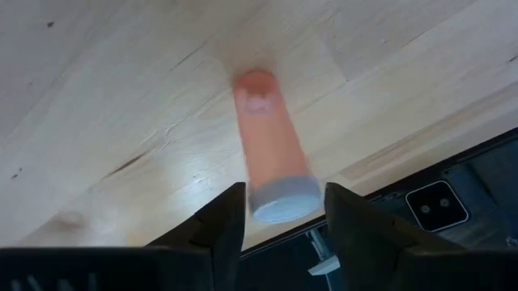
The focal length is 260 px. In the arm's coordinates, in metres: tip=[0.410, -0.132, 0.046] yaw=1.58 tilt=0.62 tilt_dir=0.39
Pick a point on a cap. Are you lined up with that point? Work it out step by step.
Cap: pixel (282, 201)
Going straight down, the gripper lands at: (285, 193)
Error right in the image: about -0.005 m
Error up in the image: about 0.016 m, after correcting for the viewing angle (in raw pixels, the point is below the landing spot)
Image right, in the arm's axes = (cos(yaw), sin(yaw)) = (cos(1.58), sin(1.58)) = (-0.009, 1.000)
Image up, in the arm's axes = (-sin(yaw), cos(yaw)) = (-1.000, -0.009)
Move = error right * image right + error up * image up = -0.005 * (-0.009, 1.000) + 0.016 * (-1.000, -0.009) = (-0.016, -0.005) m
Target = tip + move = (0.410, -0.132) + (-0.016, -0.005) = (0.394, -0.137) m
Length of the move = sqrt((-0.016)^2 + (-0.005)^2) = 0.017 m
Lined up (within 0.02 m)? 0.017 < 0.02, so yes
